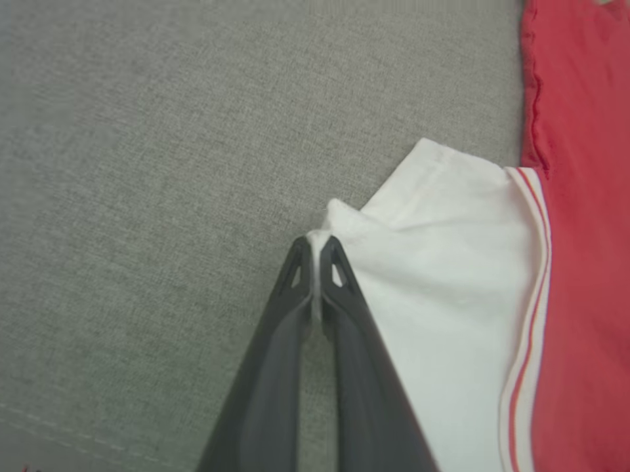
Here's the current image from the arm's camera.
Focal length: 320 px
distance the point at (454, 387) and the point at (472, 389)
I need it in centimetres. 0.8 cm
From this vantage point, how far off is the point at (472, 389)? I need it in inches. 5.5 in
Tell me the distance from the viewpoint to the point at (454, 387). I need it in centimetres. 14.0 cm
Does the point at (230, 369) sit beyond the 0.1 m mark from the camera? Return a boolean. true
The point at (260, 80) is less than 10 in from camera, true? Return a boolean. true
